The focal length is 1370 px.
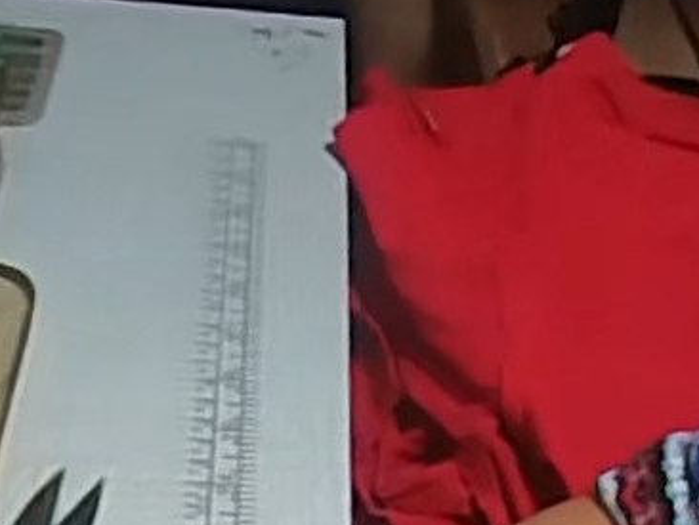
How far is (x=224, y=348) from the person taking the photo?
0.50 m

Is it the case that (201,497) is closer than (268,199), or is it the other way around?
(201,497)

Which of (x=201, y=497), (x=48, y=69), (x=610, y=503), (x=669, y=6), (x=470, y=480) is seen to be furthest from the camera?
(x=669, y=6)

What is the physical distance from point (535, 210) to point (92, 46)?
222 mm

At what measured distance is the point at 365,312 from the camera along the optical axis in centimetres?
57.5

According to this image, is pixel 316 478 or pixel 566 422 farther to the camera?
pixel 566 422

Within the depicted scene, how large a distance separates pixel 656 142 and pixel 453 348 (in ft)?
0.54

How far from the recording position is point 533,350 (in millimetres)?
593

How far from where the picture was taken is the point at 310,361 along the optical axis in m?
0.49

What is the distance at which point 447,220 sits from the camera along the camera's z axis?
600 millimetres

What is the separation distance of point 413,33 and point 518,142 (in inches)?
31.50

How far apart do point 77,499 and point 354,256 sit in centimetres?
18.2

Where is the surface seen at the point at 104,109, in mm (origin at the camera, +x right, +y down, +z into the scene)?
(-110, -68, 617)

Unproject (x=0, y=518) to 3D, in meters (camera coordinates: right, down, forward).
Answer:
(-0.109, 0.080, 0.426)

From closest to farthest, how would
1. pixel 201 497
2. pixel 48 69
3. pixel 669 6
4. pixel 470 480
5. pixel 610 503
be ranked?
pixel 610 503, pixel 201 497, pixel 470 480, pixel 48 69, pixel 669 6

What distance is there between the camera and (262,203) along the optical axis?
0.57 meters

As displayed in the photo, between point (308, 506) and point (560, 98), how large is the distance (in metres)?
0.30

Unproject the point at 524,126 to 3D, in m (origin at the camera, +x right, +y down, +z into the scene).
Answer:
(0.083, -0.064, 0.650)

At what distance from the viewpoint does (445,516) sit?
1.847 ft

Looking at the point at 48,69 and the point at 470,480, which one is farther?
the point at 48,69

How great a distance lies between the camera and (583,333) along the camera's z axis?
602mm

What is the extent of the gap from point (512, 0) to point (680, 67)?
164 mm

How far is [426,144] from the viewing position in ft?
2.02
